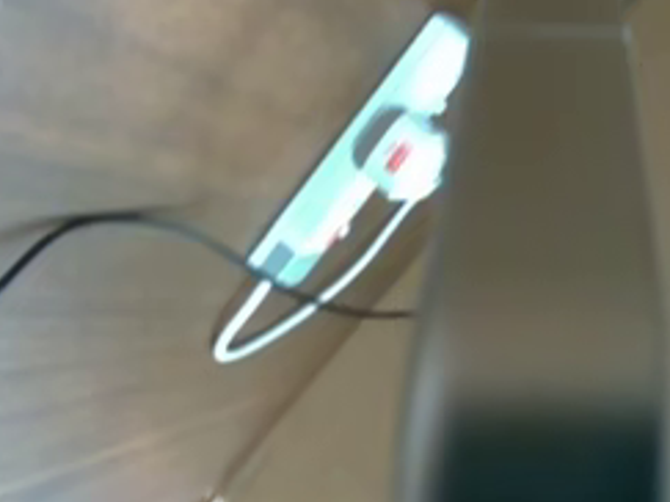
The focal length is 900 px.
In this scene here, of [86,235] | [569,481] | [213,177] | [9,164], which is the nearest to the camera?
[569,481]

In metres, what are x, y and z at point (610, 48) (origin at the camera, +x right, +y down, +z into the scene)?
(0.023, -0.017, 0.073)

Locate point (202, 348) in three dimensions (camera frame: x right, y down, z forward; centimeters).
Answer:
(-8.5, 6.7, 64.1)

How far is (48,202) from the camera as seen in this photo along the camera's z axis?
38.1 centimetres

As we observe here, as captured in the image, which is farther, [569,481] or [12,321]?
[12,321]

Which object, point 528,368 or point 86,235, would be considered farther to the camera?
point 86,235

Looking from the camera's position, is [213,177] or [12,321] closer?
[12,321]

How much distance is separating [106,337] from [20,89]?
0.219 m

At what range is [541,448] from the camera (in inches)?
2.02

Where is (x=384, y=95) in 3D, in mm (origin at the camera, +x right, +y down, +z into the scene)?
(31, -92, 535)

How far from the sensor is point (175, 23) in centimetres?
35.4

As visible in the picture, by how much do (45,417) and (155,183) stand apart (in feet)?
0.564

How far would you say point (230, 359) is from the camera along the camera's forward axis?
2.330 feet

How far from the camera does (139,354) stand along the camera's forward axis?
1.852ft

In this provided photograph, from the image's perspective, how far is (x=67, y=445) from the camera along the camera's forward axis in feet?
1.921

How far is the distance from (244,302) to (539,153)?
58.4 centimetres

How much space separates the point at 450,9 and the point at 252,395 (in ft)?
1.426

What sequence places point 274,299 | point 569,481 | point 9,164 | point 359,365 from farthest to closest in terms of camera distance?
point 359,365 > point 274,299 > point 9,164 > point 569,481

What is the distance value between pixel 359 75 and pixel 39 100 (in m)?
0.215

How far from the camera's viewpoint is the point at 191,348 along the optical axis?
2.058 feet

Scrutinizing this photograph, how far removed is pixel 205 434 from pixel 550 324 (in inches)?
30.74

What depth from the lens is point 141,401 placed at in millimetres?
629

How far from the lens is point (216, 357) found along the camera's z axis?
67.6 centimetres
